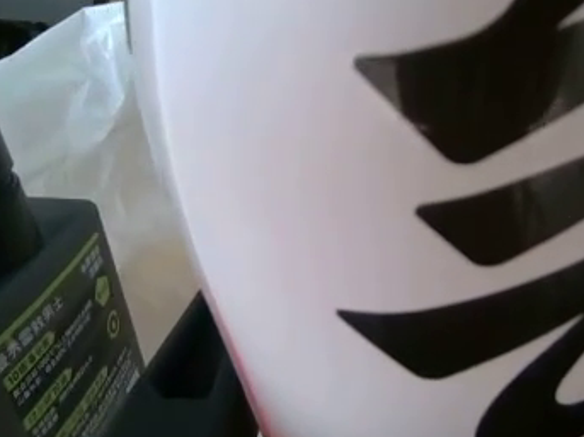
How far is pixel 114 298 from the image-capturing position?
17.0 cm

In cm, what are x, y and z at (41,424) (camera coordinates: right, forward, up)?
(-5.9, 14.2, -4.9)

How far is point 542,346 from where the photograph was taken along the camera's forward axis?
0.06m

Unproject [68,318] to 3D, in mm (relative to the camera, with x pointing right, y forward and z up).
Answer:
(-55, 150, -25)

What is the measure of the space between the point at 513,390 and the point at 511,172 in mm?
28

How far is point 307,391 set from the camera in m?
0.07

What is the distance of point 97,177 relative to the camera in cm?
21.6

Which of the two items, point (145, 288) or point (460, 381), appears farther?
point (145, 288)

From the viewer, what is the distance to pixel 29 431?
13.9 cm

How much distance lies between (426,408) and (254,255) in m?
0.03

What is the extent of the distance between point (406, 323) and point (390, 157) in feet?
0.06

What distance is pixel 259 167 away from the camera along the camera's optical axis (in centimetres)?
5.5

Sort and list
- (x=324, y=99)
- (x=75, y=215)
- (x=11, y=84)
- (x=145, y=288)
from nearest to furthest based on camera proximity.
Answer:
(x=324, y=99)
(x=75, y=215)
(x=11, y=84)
(x=145, y=288)

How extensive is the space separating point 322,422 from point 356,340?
15 millimetres

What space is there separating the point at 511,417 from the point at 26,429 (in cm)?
11.7

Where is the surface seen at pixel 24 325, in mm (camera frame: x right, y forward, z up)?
(-59, 135, -24)

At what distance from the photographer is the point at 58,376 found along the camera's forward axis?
0.479 feet

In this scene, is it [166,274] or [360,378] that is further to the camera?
[166,274]

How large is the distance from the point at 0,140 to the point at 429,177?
112mm

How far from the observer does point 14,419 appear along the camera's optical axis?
13.5 cm

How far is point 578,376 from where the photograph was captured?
2.41 inches

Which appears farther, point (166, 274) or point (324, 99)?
point (166, 274)

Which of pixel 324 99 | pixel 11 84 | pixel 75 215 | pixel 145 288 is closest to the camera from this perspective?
pixel 324 99
